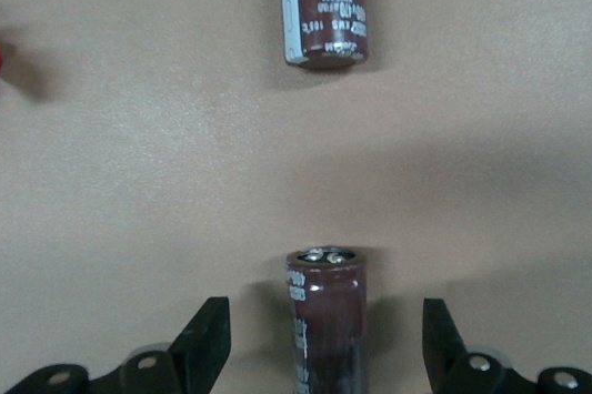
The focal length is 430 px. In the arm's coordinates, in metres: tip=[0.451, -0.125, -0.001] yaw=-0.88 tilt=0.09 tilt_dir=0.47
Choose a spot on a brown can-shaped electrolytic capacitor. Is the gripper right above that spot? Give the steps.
Brown can-shaped electrolytic capacitor: at (327, 335)
Going straight down, the gripper lands at: (325, 330)
Offset right in the picture: about 0.001 m
Offset up in the picture: about 0.006 m
Picture right, in the arm's axes = (cos(yaw), sin(yaw)) = (cos(-0.88), sin(-0.88)) = (0.637, -0.771)
Picture up, in the arm's axes = (-sin(yaw), cos(yaw)) = (0.771, 0.637)
Move = offset right * picture right + offset up * picture up = 0.001 * (0.637, -0.771) + 0.006 * (0.771, 0.637) = (0.005, 0.003) m
Goal = tip + move = (0.451, -0.125) + (0.005, 0.003) = (0.456, -0.122) m
Distance to move = sqrt(0.005^2 + 0.003^2) = 0.006 m
Lined up (within 0.02 m)? 0.006 < 0.02, so yes
